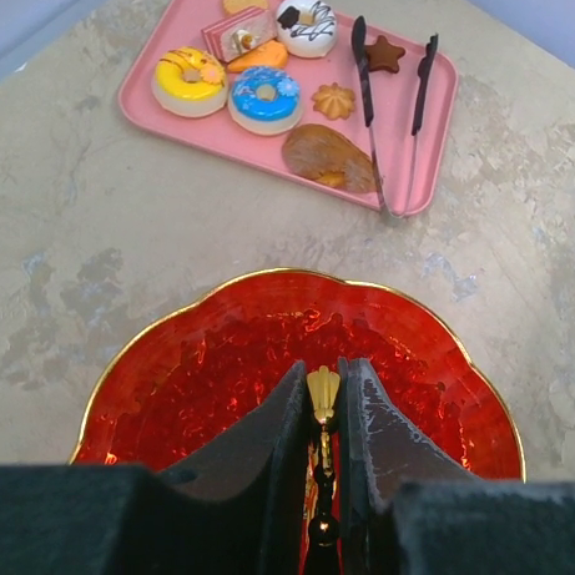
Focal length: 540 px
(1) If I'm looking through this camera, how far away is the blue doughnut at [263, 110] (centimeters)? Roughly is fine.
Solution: 49 cm.
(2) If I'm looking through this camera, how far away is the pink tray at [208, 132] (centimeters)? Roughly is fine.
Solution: 50 cm.
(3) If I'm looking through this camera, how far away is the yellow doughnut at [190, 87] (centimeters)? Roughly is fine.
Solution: 48 cm.
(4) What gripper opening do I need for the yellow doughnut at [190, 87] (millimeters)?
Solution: 64 mm.
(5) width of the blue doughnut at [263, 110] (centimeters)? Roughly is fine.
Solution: 6 cm.
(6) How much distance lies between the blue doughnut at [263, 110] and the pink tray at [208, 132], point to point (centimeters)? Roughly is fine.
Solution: 6 cm.
